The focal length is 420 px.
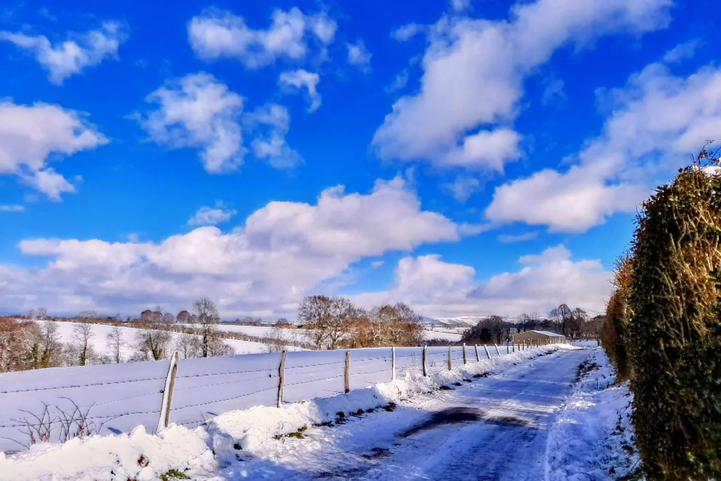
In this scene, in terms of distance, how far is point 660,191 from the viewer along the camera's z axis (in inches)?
179

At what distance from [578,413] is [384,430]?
15.7ft

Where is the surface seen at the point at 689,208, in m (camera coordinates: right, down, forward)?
(3.30, -0.32, 4.19)

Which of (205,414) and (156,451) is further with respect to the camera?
(205,414)

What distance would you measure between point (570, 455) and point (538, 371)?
22489 mm

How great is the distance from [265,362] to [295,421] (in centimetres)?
2972

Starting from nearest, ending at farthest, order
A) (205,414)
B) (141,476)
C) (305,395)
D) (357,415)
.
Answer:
1. (141,476)
2. (357,415)
3. (205,414)
4. (305,395)

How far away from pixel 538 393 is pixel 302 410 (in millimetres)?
10975

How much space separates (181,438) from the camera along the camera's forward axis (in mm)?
7051

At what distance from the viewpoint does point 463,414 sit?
1187cm

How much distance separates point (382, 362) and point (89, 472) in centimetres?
3355

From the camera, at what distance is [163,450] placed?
21.4 feet

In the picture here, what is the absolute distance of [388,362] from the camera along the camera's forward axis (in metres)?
35.8

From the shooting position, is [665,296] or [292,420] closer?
[665,296]

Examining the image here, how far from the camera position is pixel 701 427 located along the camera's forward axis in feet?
12.5

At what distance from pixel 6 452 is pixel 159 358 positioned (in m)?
78.5

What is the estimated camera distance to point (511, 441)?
884cm

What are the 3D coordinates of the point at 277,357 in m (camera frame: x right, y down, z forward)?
(-8.30, 11.67, 41.81)

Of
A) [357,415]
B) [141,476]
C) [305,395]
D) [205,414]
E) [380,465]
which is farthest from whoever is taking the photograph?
[305,395]

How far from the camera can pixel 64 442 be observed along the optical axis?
579 centimetres

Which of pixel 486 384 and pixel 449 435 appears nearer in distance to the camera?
pixel 449 435

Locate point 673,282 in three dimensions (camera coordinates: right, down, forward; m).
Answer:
(3.14, 0.42, 4.20)

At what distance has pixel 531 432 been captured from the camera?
9.63m
